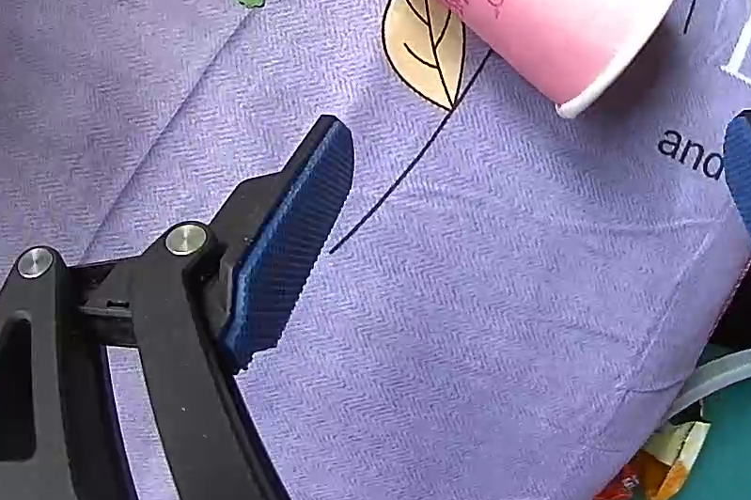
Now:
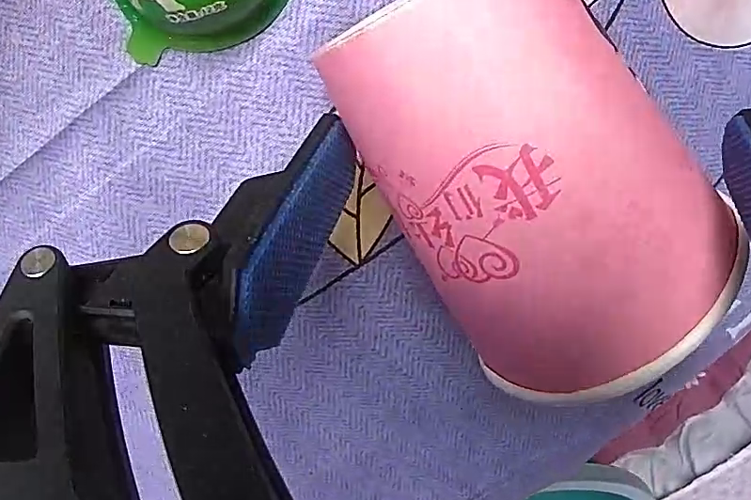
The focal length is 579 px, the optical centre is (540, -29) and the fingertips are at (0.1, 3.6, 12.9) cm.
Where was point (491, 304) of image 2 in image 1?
[534, 9]
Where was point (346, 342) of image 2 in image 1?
[466, 189]
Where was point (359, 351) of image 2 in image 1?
[479, 195]
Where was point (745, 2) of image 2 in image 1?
out of view
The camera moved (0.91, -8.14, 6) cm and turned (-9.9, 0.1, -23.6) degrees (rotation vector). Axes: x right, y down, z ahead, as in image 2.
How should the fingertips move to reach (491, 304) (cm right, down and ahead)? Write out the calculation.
In image 1: (534, 9)
Lens distortion: too large to triangulate
Estimated depth: about 9.4 cm
Right of the camera: about -0.9 cm
Down from the camera: about 6.2 cm
Offset = (right, down, depth) - fingertips = (-0.9, 6.2, 9.4) - (0.1, 3.6, 12.9) = (-1.0, 2.6, -3.5) cm
Between the fingers? maybe
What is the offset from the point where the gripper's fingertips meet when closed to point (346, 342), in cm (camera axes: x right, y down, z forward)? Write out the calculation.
In image 1: (466, 189)
Lens distortion: too large to triangulate
Estimated depth: about 13.5 cm
Right of the camera: about -5.6 cm
Down from the camera: about 10.7 cm
Offset = (right, down, depth) - fingertips = (-5.6, 10.7, 13.5) - (0.1, 3.6, 12.9) = (-5.7, 7.1, 0.6) cm
Between the fingers? no
